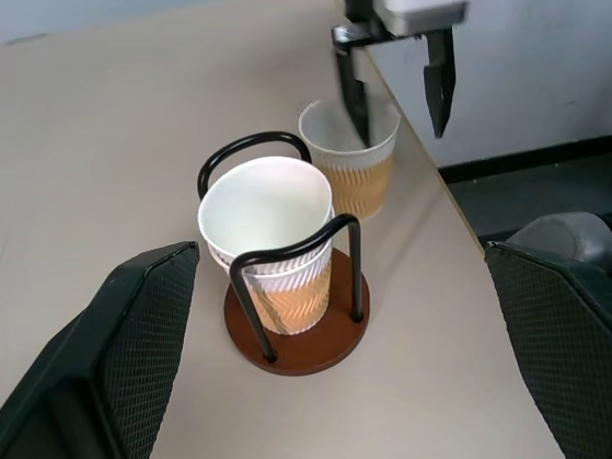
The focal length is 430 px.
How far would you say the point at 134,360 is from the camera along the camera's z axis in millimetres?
68

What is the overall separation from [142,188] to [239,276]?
0.230m

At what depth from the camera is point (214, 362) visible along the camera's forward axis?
0.952 feet

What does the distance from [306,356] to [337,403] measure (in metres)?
0.034

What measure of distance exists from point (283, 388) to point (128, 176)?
0.836ft

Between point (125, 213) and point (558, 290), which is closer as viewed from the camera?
point (558, 290)

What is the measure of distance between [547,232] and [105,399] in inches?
19.93

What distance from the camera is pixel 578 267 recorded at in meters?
0.078

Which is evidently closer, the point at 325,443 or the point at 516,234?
the point at 325,443

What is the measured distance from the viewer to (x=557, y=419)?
0.077 m

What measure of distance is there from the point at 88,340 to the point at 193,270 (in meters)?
0.039

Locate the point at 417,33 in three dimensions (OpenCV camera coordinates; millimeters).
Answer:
(56, -98, 215)

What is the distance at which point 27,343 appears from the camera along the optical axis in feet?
1.026

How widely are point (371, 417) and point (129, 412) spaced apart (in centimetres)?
22.4

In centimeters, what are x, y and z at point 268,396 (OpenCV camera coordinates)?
(-2.4, 10.6, 27.4)

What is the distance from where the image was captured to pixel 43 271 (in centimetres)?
35.2

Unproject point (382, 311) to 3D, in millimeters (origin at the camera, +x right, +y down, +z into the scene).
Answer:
(53, 57, 302)

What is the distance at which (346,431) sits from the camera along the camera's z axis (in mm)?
258

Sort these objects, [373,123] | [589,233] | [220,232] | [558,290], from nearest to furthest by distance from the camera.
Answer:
[558,290] → [220,232] → [373,123] → [589,233]

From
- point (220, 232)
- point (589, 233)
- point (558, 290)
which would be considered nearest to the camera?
point (558, 290)

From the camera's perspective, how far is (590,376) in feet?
0.224

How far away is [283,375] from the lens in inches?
11.05

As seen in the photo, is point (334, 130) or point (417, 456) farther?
point (334, 130)
